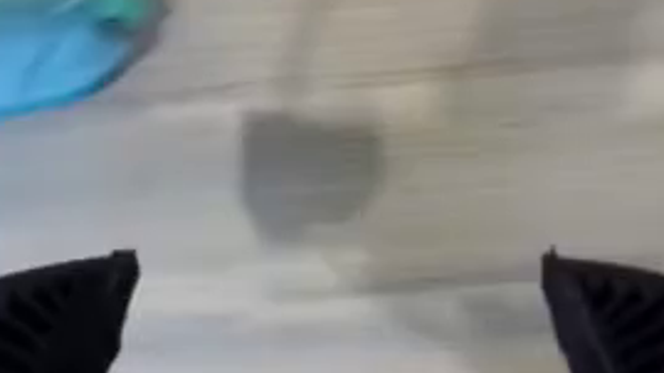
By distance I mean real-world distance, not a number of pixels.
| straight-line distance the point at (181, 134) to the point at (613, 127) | 7.1 inches |
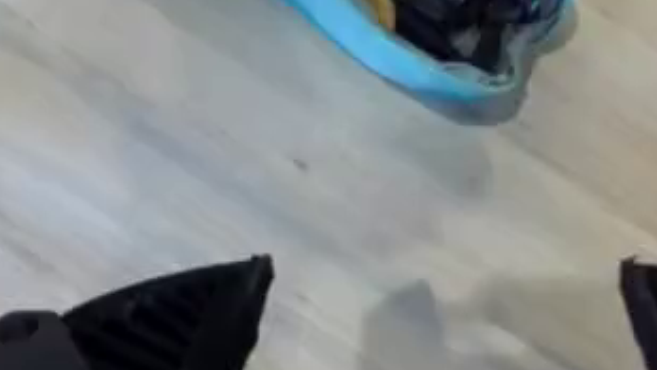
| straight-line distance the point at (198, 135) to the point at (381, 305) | 5.7 inches |
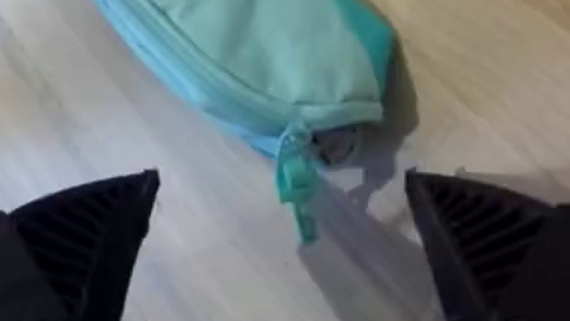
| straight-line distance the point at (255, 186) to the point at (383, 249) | 3.1 inches |
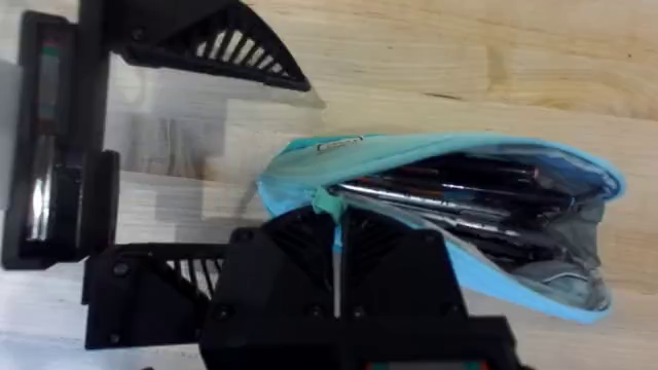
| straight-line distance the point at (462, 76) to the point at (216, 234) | 9.2 inches |
